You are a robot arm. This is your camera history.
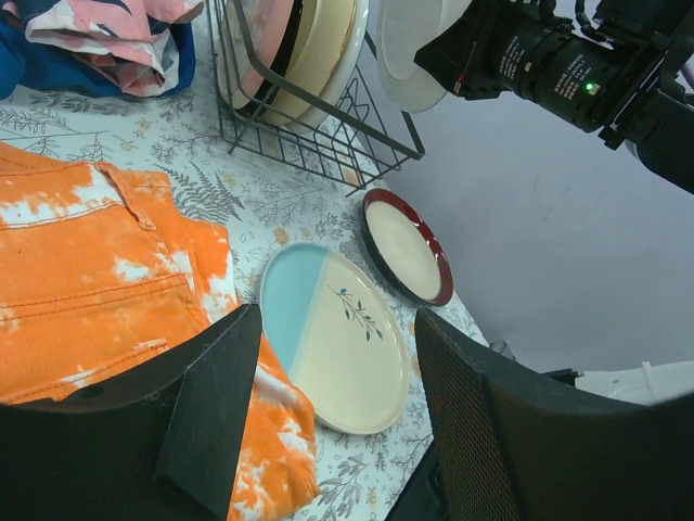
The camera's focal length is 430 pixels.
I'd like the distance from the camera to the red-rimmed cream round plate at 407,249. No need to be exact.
approximately 657 millimeters
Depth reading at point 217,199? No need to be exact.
approximately 424 millimeters
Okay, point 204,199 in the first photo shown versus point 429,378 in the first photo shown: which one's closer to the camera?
point 429,378 in the first photo shown
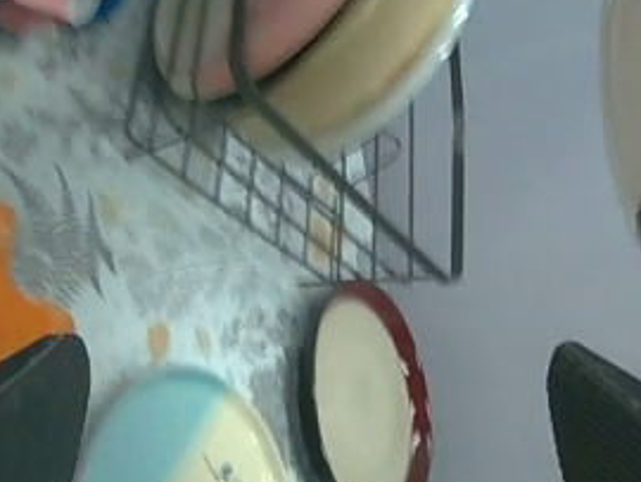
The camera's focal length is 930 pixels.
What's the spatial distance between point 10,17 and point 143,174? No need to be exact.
approximately 134 millimeters
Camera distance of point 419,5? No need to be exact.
approximately 526 millimeters
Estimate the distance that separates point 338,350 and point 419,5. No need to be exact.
approximately 305 millimeters
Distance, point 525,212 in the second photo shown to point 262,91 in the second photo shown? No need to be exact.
approximately 374 millimeters
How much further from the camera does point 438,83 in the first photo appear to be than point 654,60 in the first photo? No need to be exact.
approximately 123 millimeters
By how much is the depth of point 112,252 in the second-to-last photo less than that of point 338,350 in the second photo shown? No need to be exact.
465 millimeters
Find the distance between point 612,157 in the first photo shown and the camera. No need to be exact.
approximately 607 millimeters
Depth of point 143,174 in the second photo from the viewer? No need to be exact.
approximately 573 millimeters
